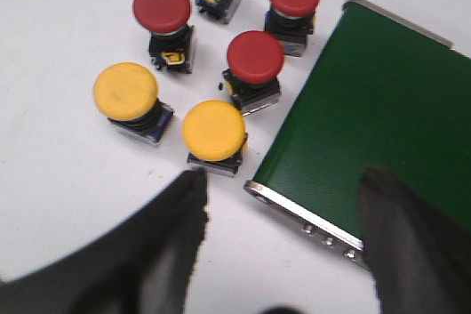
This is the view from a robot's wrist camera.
grip width for the red button @ (255,56) - 0.037 metres.
the yellow cap @ (125,90)_width - 0.037 metres.
camera-to-yellow cap @ (125,90) distance - 0.267 metres.
